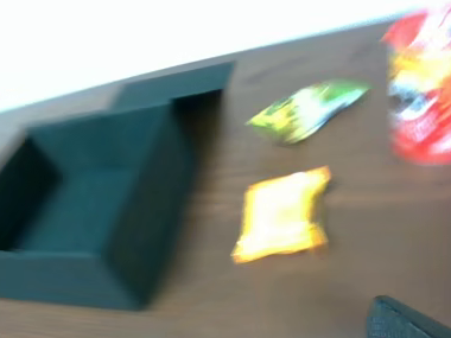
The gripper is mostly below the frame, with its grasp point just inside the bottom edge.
**Question:** Please estimate the fingertips' distance from the red can at pixel (450, 40). Use inches.
**Answer:** About 11.4 inches straight-line.

**Question:** How far apart sideways are the gripper tips and the yellow packet at pixel (280, 230), and in what direction? Use inches.
**Answer:** I'd say 3.2 inches right.

**Question:** How far should the hand move laterally to line up with the green packet at pixel (291, 119)? Use inches.
**Answer:** Something like 4.4 inches right.

**Question:** Tell me the along-axis distance from the gripper's tips to the green packet at pixel (291, 119). Use inches.
**Answer:** Estimated 11.7 inches.

